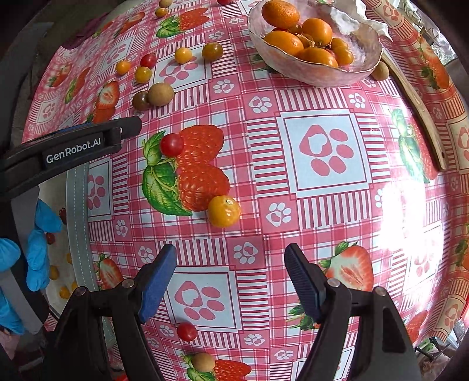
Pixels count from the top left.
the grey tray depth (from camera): 15.9 centimeters
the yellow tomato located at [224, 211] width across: 2.4 centimeters
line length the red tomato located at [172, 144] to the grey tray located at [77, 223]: 15.7 centimeters
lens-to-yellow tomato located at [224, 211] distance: 12.5 centimeters
